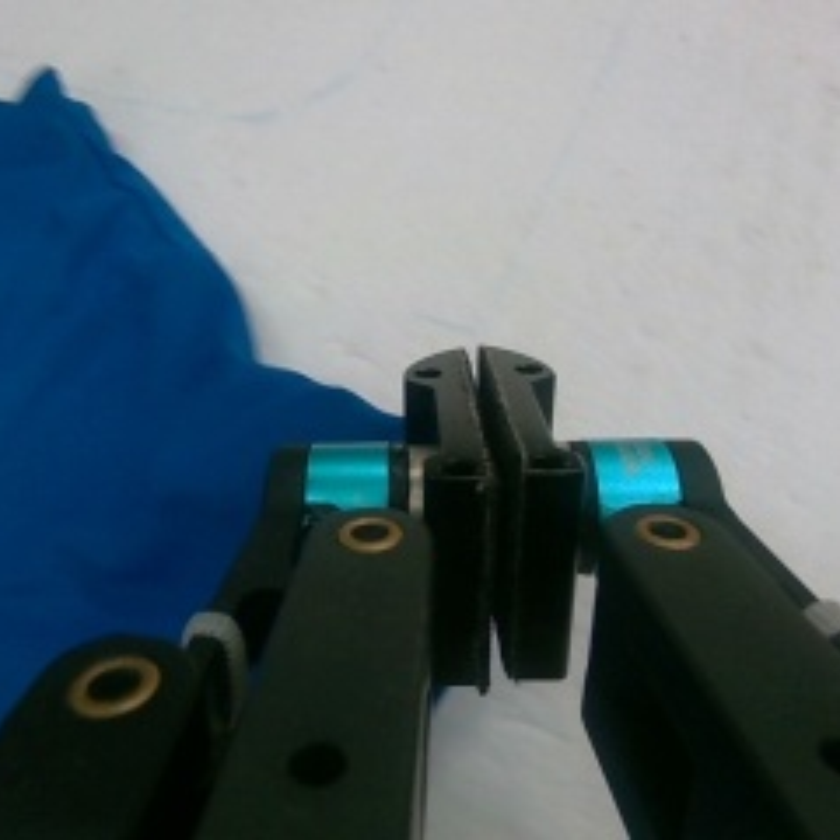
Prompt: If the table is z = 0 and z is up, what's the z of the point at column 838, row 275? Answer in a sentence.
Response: Its height is 0 millimeters.

